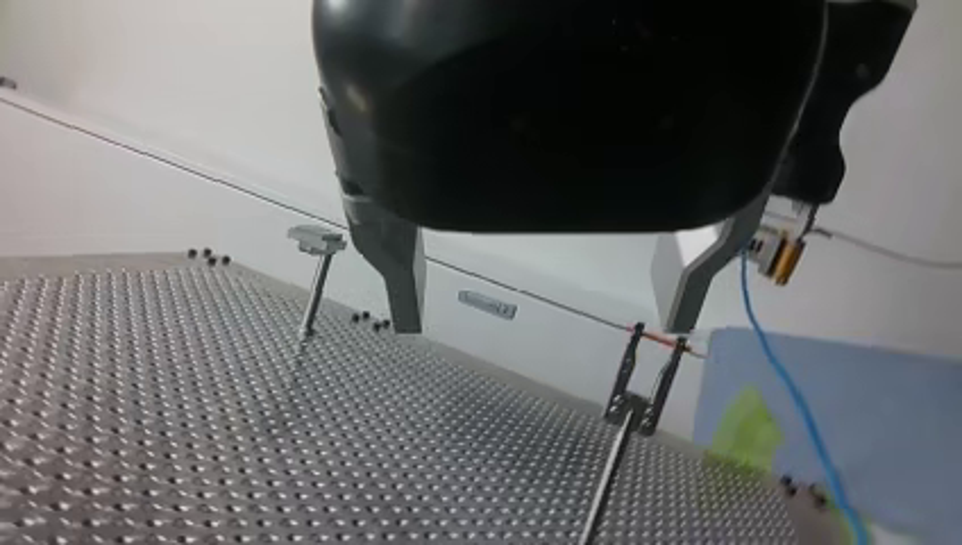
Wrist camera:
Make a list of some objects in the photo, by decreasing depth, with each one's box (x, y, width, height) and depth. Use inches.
blue panel: [694, 329, 268, 214]; 40.0 in
metal post: [302, 254, 32, 84]; 28.8 in
metal clamp stand: [288, 225, 59, 113]; 26.5 in
metal post: [579, 406, 59, 139]; 16.6 in
metal clamp stand: [579, 322, 108, 223]; 16.3 in
metal post: [640, 338, 47, 98]; 16.3 in

